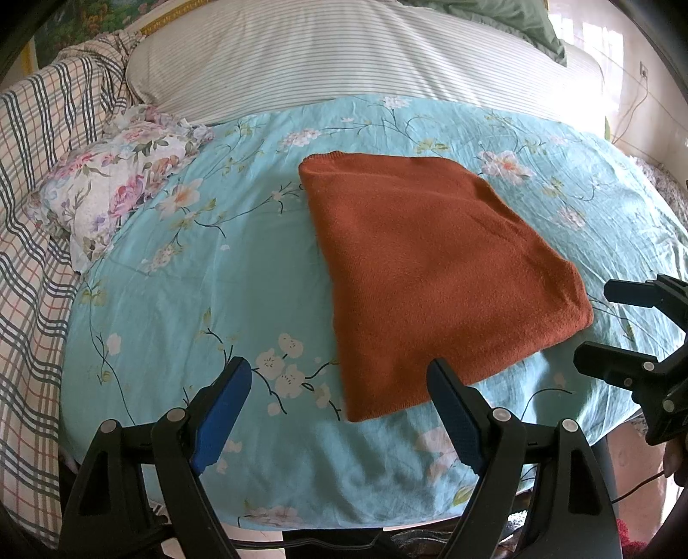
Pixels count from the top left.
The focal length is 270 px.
Can you measure pixel (x=401, y=461) to pixel (x=514, y=111) in meters? Just the number.
Answer: 0.791
Estimate depth: pixel (x=514, y=111). Use meters. Just the number.
Answer: 0.471
Estimate the distance that separates pixel (x=288, y=219) and pixel (x=416, y=428). Use meters. Just the number.
Answer: 0.259
For this image, determine the depth of pixel (x=416, y=428). Use meters. Just the number.
Answer: 0.159
Given pixel (x=288, y=219) and pixel (x=524, y=311), return the one closer to the camera.
Answer: pixel (x=524, y=311)
What's the distance to pixel (x=526, y=269) from the camera position in meters? Just the number.
Answer: 0.194
How far from the camera would you say pixel (x=401, y=461) is in meters? Just the number.
Answer: 0.148
